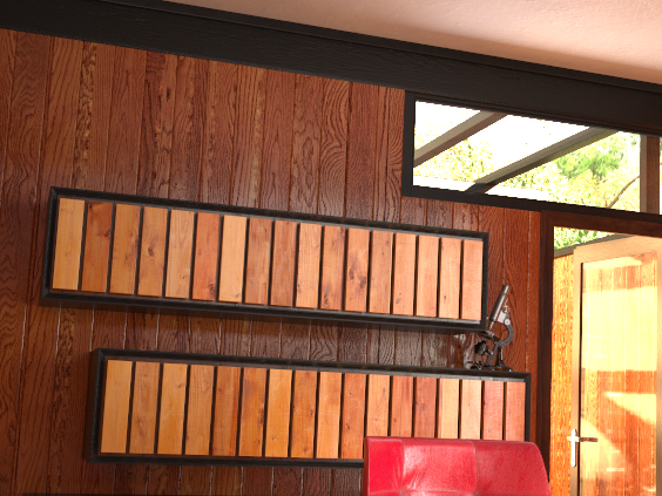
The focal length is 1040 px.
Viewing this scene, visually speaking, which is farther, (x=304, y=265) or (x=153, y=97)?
(x=153, y=97)

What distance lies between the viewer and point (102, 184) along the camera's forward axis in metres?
3.96

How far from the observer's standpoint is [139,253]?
3680 millimetres

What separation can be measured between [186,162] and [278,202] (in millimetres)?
393

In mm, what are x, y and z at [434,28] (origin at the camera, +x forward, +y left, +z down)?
(4231, -423, -891)

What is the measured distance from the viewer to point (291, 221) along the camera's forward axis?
12.7 feet

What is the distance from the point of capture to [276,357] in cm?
407

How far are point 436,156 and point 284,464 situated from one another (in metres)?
1.49

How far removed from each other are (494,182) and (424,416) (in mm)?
1155

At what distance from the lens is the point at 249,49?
4203mm

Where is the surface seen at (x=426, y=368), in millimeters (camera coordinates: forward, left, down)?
(3928, -363, 459)

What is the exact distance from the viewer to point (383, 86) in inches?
172

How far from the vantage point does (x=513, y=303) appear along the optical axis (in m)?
4.40

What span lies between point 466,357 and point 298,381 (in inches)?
34.4

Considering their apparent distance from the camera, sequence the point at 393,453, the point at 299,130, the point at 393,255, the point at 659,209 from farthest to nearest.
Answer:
the point at 659,209, the point at 299,130, the point at 393,255, the point at 393,453

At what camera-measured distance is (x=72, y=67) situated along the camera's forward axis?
3.99 metres

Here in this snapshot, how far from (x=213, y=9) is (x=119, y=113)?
0.56 m

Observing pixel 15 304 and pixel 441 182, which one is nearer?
pixel 15 304

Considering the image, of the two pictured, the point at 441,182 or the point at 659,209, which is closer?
the point at 441,182

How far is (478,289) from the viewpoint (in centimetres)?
401

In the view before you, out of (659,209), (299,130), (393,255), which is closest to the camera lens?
(393,255)

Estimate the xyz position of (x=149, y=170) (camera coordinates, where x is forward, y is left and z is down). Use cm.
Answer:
(402, 69, -29)

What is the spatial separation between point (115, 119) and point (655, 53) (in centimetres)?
224
